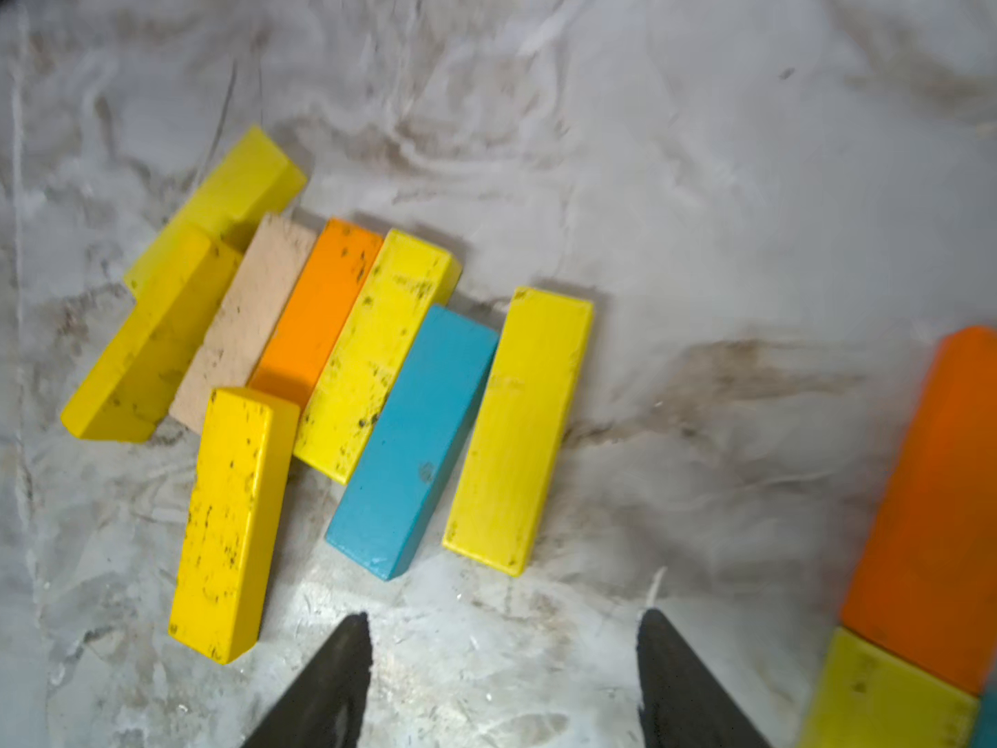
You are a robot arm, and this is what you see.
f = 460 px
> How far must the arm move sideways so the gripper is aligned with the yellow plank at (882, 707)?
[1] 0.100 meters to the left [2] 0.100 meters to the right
2
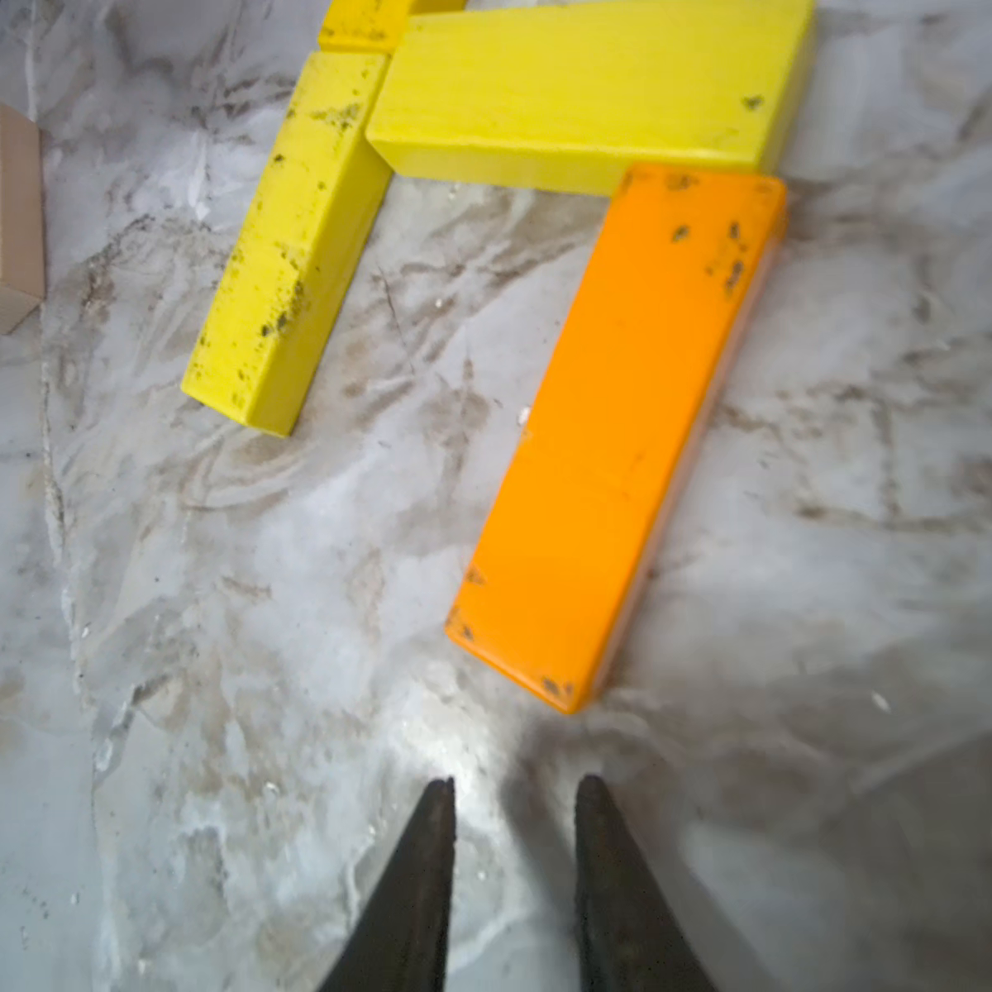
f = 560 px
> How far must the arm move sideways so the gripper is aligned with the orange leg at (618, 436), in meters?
0.016 meters to the right.
